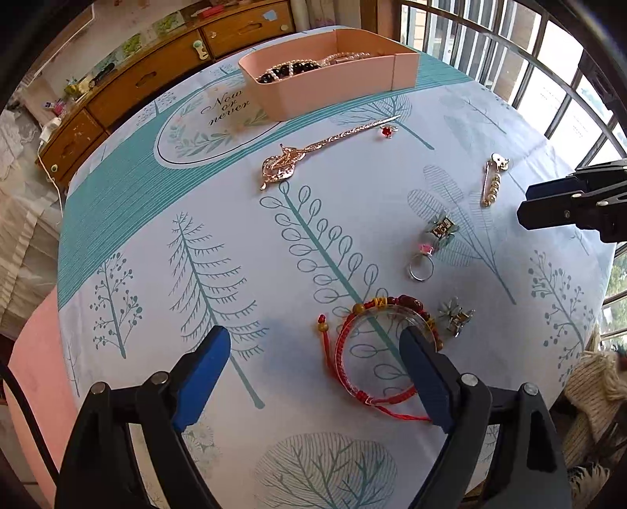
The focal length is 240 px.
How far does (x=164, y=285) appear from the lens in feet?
0.533

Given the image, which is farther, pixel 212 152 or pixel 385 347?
pixel 212 152

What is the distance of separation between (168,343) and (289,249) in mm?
113

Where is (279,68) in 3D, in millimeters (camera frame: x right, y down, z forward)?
(-42, -259, 237)

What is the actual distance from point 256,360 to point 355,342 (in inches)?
2.39

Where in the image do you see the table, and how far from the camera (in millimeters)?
(137, 219), 192 millimeters

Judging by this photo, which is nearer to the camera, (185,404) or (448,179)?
(185,404)

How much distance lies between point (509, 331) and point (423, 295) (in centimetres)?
7.4

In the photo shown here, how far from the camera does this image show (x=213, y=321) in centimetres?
14.8

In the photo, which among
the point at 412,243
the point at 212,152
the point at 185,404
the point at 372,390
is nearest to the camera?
the point at 185,404

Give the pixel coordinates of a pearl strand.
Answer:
(349, 57)

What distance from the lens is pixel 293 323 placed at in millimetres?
141

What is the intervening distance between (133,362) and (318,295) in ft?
0.529

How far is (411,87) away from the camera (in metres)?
0.209

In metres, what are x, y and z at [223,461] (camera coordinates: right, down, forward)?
(-0.060, 0.133, 0.114)

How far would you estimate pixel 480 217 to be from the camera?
0.147m

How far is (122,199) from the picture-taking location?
0.210 meters

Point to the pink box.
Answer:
[337,84]

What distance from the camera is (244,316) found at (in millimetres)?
147

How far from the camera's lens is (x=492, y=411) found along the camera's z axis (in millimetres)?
54
